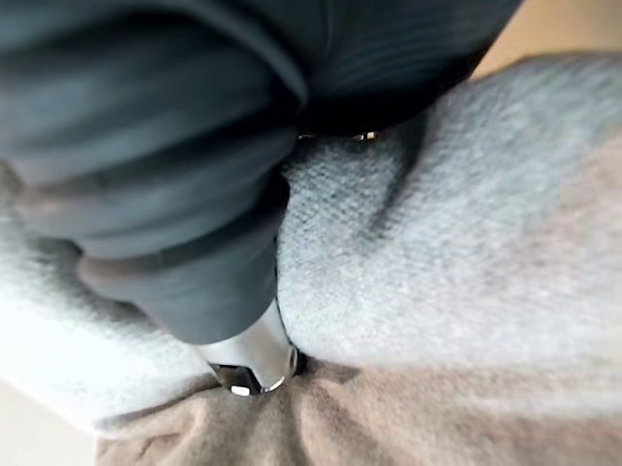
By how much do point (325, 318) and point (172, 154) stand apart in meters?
0.049

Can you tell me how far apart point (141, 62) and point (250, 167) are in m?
0.018

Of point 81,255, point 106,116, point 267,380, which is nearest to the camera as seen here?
point 106,116

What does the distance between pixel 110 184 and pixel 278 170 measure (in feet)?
0.111

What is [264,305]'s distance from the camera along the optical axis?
2.72 inches

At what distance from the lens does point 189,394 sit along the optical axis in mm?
89

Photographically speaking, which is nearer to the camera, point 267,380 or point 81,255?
point 81,255

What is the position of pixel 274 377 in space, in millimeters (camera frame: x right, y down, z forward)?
(-8, 38, 85)

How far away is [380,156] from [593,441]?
6.1 cm

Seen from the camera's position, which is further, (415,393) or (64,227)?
(415,393)

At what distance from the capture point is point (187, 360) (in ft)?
0.264

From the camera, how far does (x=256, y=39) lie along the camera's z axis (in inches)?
1.45

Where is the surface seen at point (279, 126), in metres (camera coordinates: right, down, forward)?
(-0.004, -0.019, 0.047)

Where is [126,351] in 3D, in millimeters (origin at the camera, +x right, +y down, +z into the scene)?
(-44, 27, 73)

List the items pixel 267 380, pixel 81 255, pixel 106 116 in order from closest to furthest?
pixel 106 116 → pixel 81 255 → pixel 267 380

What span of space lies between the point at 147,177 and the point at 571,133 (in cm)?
6.1

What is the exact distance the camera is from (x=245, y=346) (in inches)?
2.81

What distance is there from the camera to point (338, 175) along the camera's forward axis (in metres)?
0.066

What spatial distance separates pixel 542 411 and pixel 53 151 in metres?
0.083

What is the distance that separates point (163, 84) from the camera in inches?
1.31

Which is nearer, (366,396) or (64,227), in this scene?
(64,227)

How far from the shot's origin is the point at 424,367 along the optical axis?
0.064 metres

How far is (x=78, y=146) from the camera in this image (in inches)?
1.35
